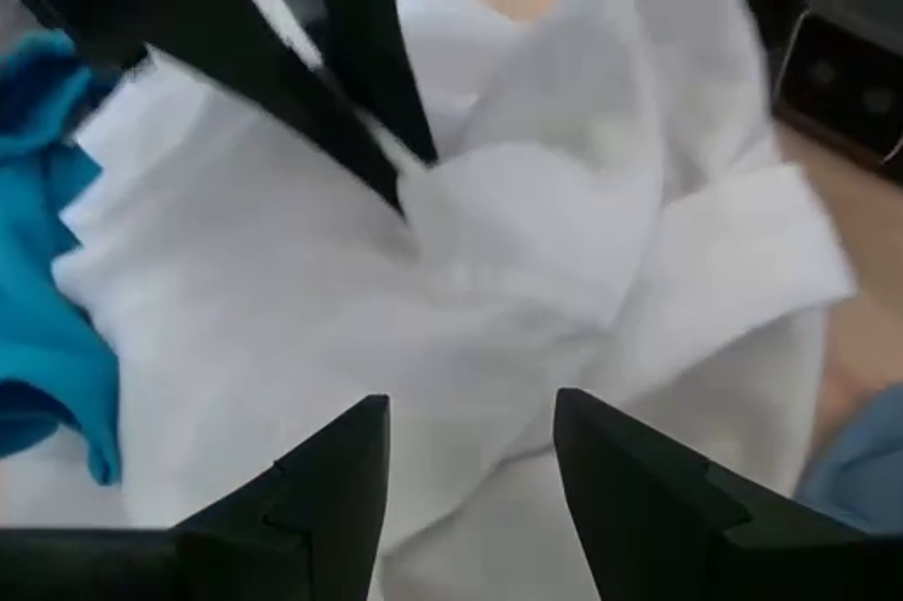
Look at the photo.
Question: Given the white garment seen at <608, 261>, is the cloth seen at <14, 367> left or right of it in the image?
Answer: left

Question: In the image, to move the cloth seen at <14, 367> to the white garment seen at <608, 261>, is the direction down or up?
Answer: up

Question: Would a 2 inches advance of the gripper push its fingertips past the spot where they're even with the cloth seen at <14, 367>? True or false?
Answer: false

Question: The white garment seen at <608, 261> stays put; to reach it, must the cloth seen at <14, 367> move farther from the camera or closer to it?
Answer: closer

